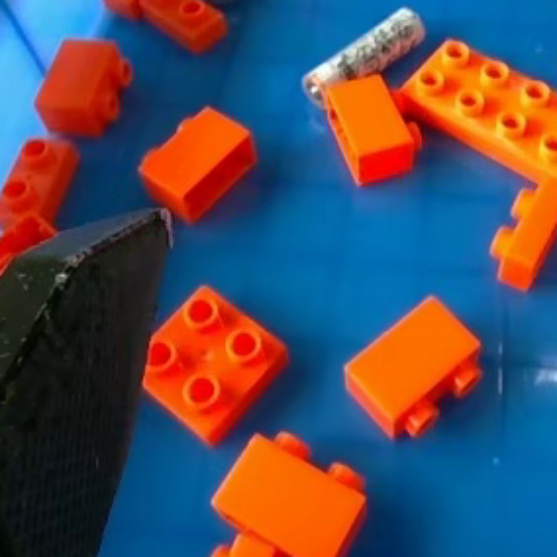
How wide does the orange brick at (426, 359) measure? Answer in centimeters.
2.1
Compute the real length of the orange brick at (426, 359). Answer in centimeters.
3.1
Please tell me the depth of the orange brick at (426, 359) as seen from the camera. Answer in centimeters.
18.9
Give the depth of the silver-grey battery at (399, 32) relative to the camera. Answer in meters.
0.256
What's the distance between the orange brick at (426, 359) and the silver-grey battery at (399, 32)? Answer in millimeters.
114
